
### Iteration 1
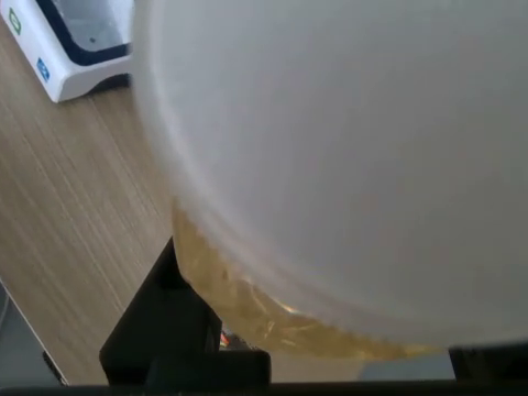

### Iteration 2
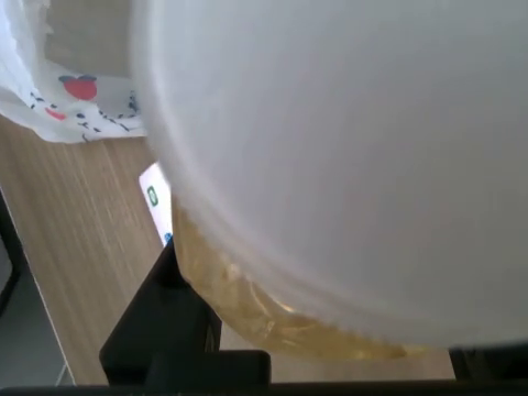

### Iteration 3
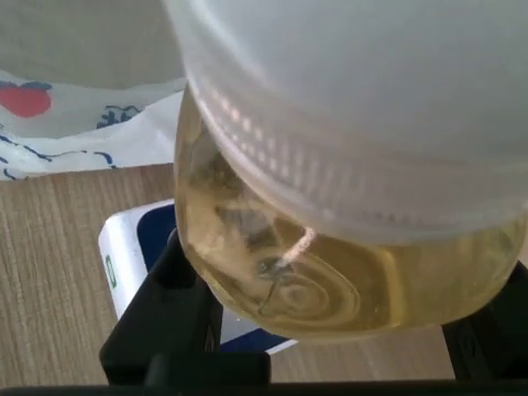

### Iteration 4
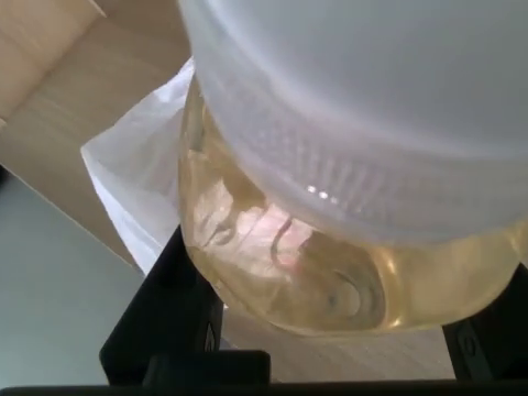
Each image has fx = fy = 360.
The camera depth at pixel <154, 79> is 59.9 centimetres.
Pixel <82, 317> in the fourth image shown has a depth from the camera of 132.5 centimetres.
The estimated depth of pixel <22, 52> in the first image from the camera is 33.9 centimetres.
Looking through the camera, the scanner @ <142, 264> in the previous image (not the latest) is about 16.5 centimetres away.
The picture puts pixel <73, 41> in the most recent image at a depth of 69.4 centimetres.
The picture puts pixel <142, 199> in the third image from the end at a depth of 34.5 centimetres.
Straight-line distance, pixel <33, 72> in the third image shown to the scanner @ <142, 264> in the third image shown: 14.7 centimetres.
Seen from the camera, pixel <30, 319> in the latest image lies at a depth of 138.9 centimetres.
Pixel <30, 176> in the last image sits 57.8 centimetres from the camera.
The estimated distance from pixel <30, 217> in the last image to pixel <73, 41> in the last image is 120.1 centimetres.
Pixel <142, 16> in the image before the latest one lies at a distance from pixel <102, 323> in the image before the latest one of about 21.3 centimetres.
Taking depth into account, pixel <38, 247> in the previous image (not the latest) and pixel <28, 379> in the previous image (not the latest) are 6.4 centimetres apart.
